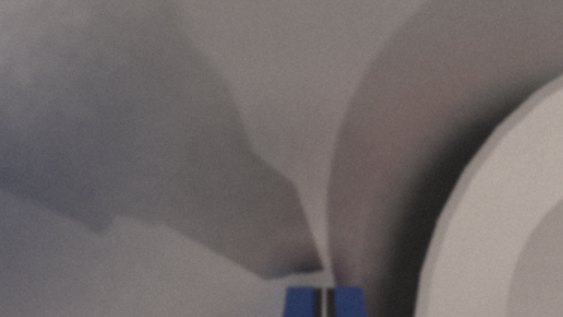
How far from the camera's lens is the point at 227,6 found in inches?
5.07

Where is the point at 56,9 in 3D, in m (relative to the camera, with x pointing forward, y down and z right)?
(0.129, -0.043, -0.064)

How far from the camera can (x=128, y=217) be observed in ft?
0.413

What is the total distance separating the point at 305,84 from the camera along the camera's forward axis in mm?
127

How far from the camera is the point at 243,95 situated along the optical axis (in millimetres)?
127

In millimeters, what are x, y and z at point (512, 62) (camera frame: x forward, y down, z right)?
(128, -30, 73)

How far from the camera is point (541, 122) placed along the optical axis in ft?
0.348

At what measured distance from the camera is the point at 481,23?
128 millimetres

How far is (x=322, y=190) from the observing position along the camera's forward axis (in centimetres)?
12.6

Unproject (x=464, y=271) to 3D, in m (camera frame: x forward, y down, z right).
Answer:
(0.109, 0.031, 0.050)

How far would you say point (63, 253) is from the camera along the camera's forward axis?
0.125 meters

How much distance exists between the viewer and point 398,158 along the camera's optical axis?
12.6 centimetres
